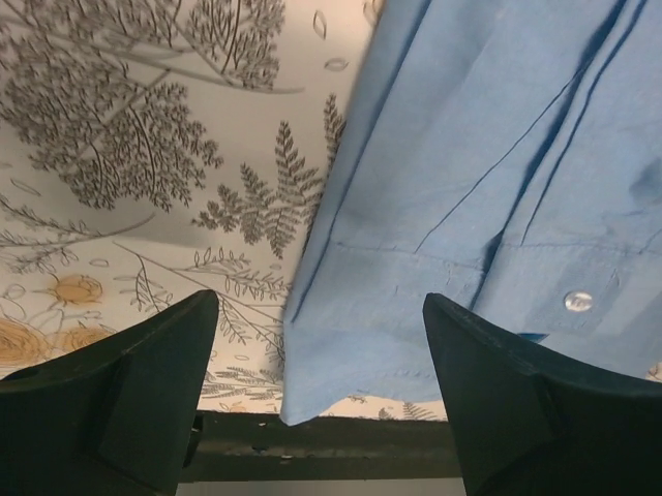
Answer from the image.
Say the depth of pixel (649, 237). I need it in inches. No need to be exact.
7 in.

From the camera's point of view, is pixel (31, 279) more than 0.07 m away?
Yes.

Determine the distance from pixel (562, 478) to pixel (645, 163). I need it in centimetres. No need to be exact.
13 cm.

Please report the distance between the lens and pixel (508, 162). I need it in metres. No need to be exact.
0.14 m.

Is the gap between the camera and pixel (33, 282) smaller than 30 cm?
Yes.

